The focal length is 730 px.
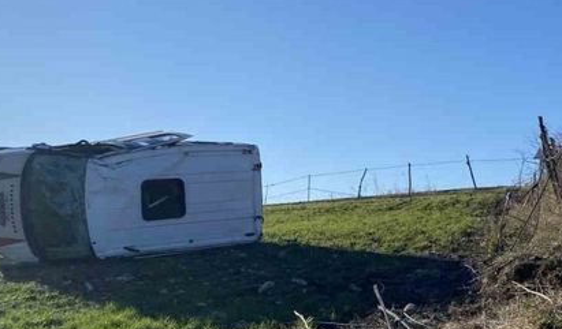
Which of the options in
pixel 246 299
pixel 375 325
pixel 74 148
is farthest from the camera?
pixel 74 148

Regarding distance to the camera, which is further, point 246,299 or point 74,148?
point 74,148

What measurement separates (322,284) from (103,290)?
139 inches

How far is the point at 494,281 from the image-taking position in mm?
8491

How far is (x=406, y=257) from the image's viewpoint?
11.8 metres

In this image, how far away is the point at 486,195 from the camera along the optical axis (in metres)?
19.9

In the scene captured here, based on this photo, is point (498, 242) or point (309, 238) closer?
point (498, 242)

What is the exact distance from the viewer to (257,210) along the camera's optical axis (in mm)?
15060

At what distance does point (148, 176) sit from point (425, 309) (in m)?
7.03

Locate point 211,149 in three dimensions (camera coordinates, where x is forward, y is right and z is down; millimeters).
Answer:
(14265, -1328, -275)

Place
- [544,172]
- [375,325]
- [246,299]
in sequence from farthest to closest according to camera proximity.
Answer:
[544,172] → [246,299] → [375,325]

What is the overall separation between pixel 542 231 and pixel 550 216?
1.21 ft

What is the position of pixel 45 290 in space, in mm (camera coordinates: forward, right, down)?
(11869, -3745, 2023)

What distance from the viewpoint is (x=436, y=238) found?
43.6ft

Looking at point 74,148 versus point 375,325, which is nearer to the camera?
point 375,325

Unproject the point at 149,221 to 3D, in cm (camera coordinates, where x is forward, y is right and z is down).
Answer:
(1380, -243, 108)

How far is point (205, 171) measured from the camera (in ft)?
47.0

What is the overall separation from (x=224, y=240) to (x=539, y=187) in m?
6.16

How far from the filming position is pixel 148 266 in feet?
43.2

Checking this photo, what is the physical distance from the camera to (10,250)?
14150 mm

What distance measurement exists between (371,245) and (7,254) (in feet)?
22.7

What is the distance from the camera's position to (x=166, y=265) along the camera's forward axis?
13.3 metres

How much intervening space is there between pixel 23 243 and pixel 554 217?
9.34 meters
